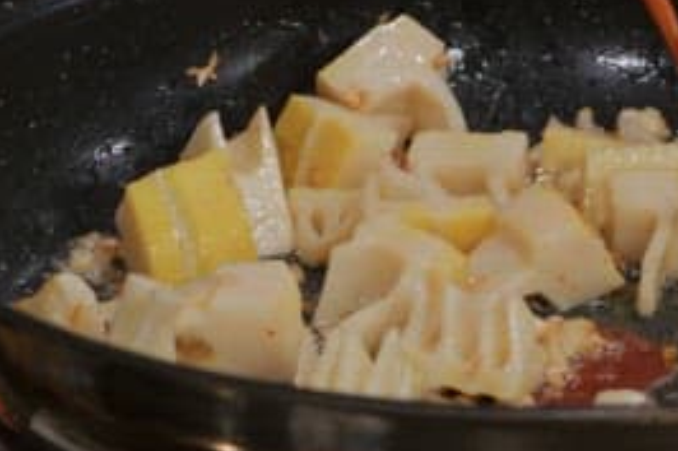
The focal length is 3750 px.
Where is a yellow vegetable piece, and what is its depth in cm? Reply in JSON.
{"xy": [184, 220], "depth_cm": 76.3}
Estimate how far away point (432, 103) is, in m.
0.81
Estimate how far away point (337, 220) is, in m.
0.78
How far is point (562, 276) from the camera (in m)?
0.77
